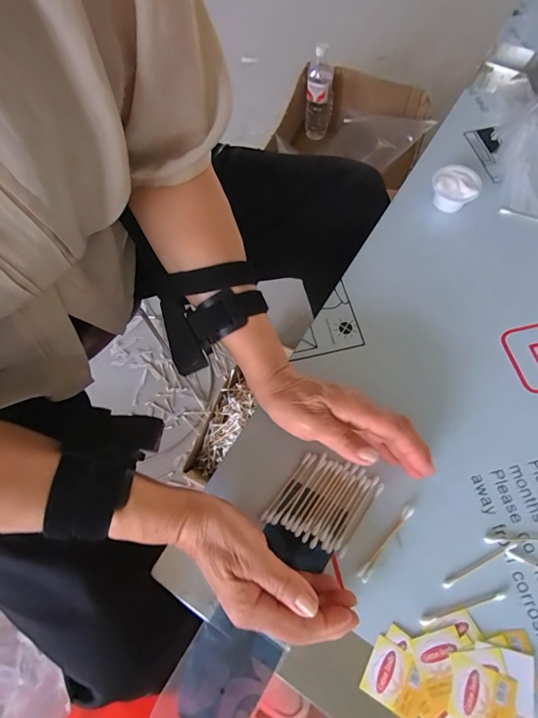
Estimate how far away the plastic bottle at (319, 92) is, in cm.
108.2
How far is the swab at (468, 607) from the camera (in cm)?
31.3
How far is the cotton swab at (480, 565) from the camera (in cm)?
32.6
